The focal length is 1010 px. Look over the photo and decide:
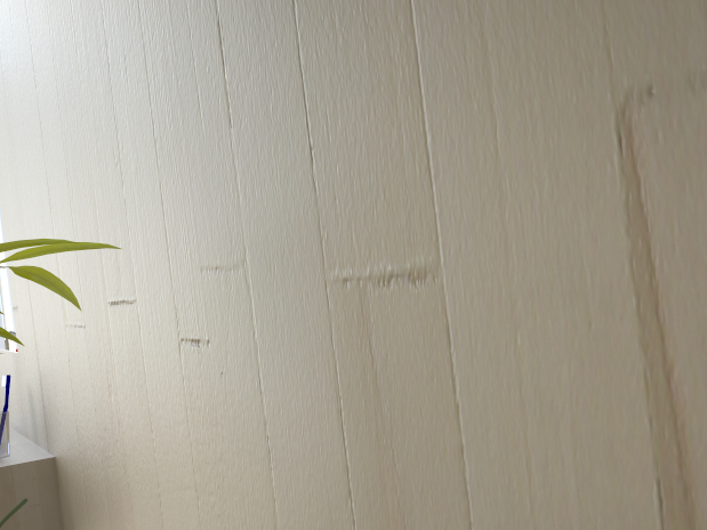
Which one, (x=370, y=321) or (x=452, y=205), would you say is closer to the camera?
(x=452, y=205)

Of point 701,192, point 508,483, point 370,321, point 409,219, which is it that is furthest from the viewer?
point 370,321

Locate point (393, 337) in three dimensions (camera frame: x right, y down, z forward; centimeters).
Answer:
(3, 5, 73)

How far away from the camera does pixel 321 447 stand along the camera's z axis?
2.86ft

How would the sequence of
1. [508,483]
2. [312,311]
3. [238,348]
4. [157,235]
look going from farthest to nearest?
[157,235]
[238,348]
[312,311]
[508,483]

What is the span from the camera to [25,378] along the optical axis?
94.4 inches

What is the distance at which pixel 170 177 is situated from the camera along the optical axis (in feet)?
3.89

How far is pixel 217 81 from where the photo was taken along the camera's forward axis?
3.31ft

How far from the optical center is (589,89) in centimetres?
51

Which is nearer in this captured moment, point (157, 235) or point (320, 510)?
point (320, 510)

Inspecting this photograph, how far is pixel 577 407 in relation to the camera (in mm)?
546

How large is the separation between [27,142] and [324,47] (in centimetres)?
139

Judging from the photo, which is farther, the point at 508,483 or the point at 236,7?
the point at 236,7

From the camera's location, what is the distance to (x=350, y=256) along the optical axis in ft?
2.56

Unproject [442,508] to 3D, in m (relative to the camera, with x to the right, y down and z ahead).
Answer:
(0.06, 0.17, 0.69)

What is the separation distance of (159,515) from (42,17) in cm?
89

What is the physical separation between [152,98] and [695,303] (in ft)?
2.90

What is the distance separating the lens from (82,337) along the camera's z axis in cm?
175

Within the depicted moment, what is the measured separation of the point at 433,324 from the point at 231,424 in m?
0.46

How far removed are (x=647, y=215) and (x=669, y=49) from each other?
8cm

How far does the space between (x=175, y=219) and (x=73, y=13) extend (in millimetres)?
529

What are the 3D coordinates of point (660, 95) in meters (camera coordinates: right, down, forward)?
(0.14, -0.08, 0.47)

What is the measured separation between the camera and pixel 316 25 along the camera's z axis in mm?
791
